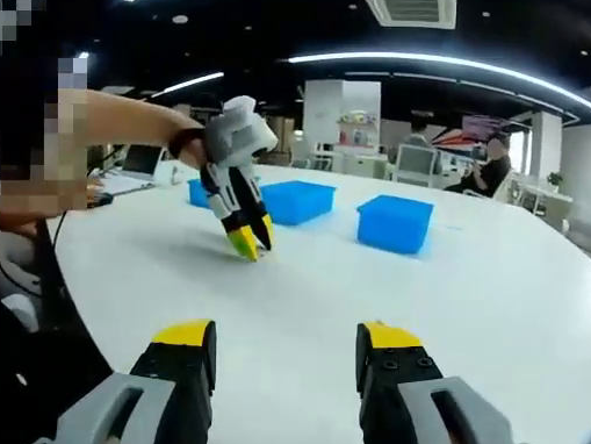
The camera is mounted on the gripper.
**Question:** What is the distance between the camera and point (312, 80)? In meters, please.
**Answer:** 4.116 m.

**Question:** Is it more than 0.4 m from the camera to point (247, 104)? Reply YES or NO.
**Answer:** NO.

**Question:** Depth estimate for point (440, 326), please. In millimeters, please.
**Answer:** 199 mm.

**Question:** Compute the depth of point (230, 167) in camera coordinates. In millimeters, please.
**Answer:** 327 mm.

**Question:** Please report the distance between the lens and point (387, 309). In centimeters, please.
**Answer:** 23.2 cm.

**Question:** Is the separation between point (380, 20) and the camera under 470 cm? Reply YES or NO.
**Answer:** YES.

